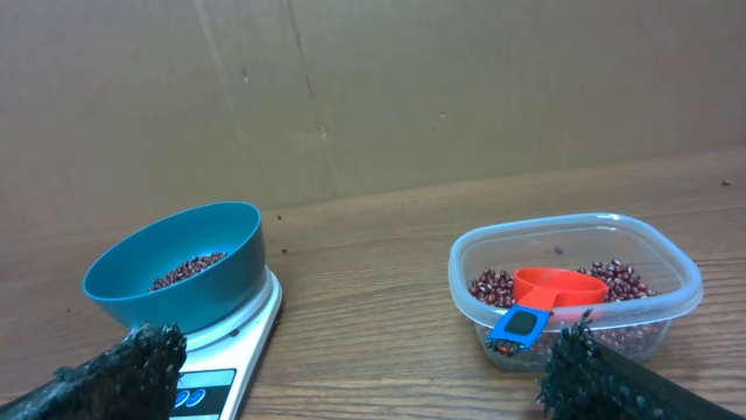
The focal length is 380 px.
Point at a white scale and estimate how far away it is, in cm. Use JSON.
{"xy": [226, 345], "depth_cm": 34.2}
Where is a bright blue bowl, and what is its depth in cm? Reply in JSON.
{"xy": [216, 228], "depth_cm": 44.8}
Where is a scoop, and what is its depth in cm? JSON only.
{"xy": [550, 287], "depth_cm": 27.9}
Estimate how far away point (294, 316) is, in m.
0.396
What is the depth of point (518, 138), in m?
0.571
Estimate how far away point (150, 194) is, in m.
0.696
